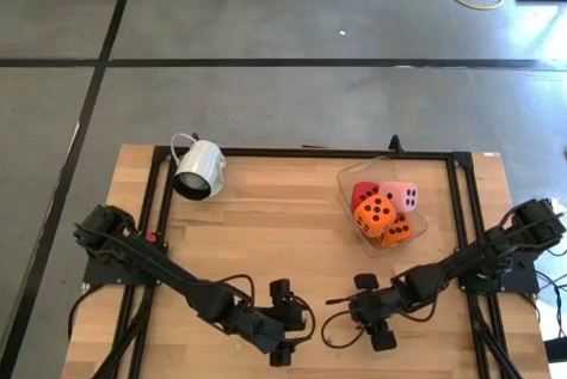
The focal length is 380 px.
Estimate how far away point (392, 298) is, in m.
0.80
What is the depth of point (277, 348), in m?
0.78
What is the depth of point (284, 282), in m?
0.82
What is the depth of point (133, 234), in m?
0.66
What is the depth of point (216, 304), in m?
0.71
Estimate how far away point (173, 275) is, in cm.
68.4
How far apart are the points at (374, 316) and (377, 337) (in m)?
0.12
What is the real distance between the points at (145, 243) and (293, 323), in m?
0.31
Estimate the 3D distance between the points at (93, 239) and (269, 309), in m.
0.35
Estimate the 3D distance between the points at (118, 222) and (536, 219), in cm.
75.5
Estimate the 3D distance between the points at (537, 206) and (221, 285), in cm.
59.9
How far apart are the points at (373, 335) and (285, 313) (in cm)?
25.4
